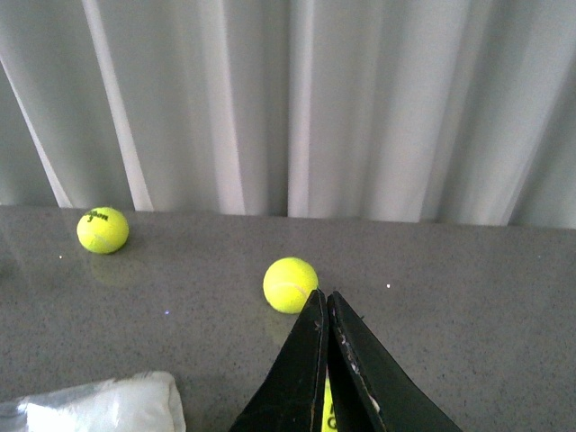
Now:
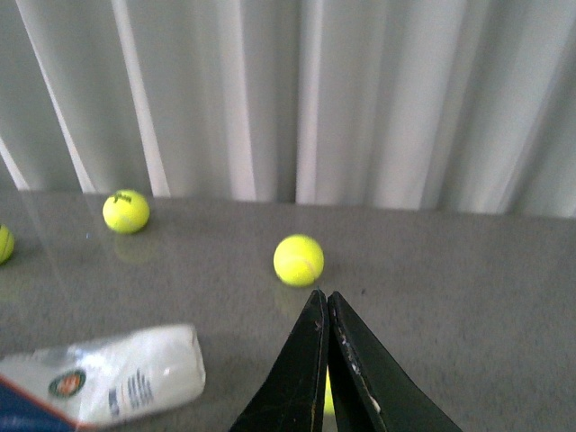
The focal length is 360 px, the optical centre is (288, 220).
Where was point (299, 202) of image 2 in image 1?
[291, 215]
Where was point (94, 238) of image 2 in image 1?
[67, 259]
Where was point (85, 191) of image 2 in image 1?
[60, 205]
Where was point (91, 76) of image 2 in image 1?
[62, 82]
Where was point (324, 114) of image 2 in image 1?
[317, 122]
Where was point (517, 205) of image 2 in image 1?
[521, 215]
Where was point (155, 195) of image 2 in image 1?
[137, 209]
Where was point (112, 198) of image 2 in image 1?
[87, 216]
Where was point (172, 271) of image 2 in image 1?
[152, 297]
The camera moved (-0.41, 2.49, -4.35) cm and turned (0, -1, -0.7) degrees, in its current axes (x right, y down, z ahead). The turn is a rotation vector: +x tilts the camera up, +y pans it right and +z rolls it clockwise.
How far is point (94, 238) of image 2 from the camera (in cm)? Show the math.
Match in image 1: (67, 259)
Lens distortion: small
Corrected for the turn = (67, 259) rotated by (0, 1, 0.7) degrees = (75, 256)
Shift in x = 75 - 94 = -19 px
Pixels from centre = 75 - 288 = -213 px
Depth = (focal length × move right - pixels from centre × move ahead) / shift = (360 × (-0.41) - (-213) × (-4.35)) / (-19) = (-147.6 - 926.55) / (-19) = -1074.15 / (-19) = 56.5 cm
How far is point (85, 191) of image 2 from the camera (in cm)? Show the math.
Match in image 1: (60, 205)
Lens distortion: small
Corrected for the turn = (60, 205) rotated by (0, 1, 0.7) degrees = (69, 202)
Shift in x = 69 - 85 = -16 px
Pixels from centre = 69 - 288 = -219 px
Depth = (focal length × move right - pixels from centre × move ahead) / shift = (360 × (-0.41) - (-219) × (-4.35)) / (-16) = (-147.6 - 952.65) / (-16) = -1100.25 / (-16) = 68.8 cm
